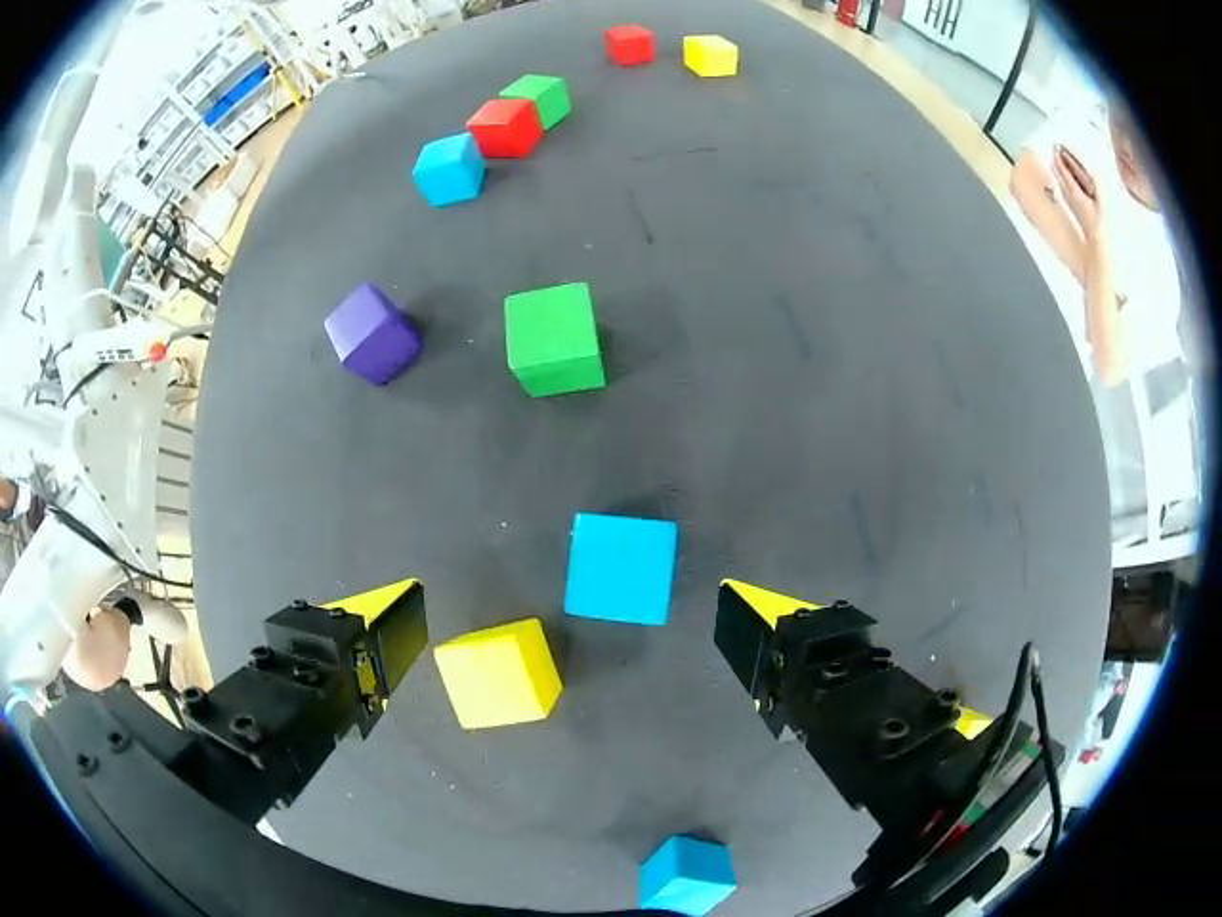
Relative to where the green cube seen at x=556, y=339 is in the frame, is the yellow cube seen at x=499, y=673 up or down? Down
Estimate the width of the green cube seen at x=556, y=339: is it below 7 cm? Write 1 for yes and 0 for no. 1
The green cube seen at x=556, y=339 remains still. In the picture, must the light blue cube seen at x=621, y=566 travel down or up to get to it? Up
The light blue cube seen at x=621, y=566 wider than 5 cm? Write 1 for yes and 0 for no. 0
